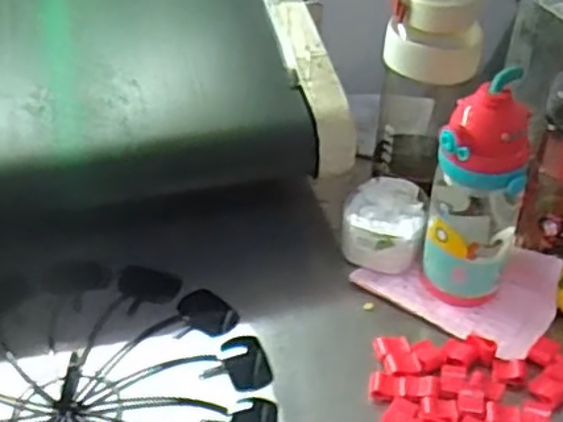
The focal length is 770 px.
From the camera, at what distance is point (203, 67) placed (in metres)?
0.766

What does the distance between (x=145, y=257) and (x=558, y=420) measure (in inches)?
16.59

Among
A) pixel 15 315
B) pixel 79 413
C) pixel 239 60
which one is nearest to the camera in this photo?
pixel 79 413

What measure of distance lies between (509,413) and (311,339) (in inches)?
6.83

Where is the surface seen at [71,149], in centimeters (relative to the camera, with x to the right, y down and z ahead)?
(-18.9, -5.5, 69.6)

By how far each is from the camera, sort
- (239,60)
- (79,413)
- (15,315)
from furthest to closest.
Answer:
(239,60) → (15,315) → (79,413)

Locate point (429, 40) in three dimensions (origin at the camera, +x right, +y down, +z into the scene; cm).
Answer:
(13.2, -15.2, 69.0)

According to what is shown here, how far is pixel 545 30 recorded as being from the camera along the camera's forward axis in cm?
74.2

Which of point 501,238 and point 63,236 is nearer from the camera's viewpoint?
point 501,238

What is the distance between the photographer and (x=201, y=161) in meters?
0.759

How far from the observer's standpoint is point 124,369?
0.663m

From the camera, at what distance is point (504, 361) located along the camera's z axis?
2.119 feet

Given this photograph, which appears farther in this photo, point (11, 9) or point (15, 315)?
point (11, 9)

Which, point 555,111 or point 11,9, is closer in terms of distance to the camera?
point 555,111

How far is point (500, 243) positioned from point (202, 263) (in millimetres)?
308

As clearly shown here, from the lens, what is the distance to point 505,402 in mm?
615

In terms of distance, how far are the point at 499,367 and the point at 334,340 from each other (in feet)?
0.457

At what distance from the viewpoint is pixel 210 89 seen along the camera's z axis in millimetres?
749

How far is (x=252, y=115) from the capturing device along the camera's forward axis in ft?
2.476

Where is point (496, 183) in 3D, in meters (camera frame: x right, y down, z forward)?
(0.171, -0.022, 0.618)

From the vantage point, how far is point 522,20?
76.1cm

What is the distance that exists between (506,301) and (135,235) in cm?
37.0

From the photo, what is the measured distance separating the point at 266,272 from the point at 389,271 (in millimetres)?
155
